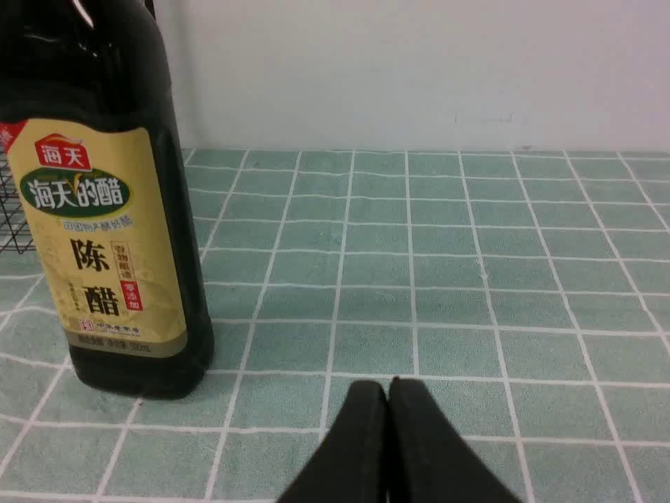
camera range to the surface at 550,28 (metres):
0.50
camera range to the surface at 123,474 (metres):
0.29
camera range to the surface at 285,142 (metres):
0.58
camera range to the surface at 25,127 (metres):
0.24
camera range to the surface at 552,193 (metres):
0.50
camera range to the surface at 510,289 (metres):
0.39
